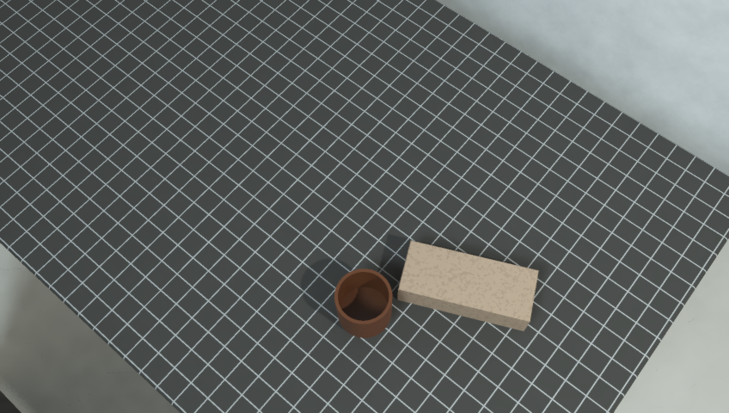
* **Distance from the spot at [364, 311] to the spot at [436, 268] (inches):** 3.2 inches
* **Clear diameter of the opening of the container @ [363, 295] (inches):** 1.9 inches
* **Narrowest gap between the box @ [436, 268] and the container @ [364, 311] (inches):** 0.3 inches
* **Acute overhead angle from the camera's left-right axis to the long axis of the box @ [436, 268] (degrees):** 15°
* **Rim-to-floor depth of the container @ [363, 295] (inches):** 1.6 inches
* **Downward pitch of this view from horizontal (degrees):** 64°
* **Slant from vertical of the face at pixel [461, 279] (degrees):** 90°
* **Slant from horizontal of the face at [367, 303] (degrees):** 0°
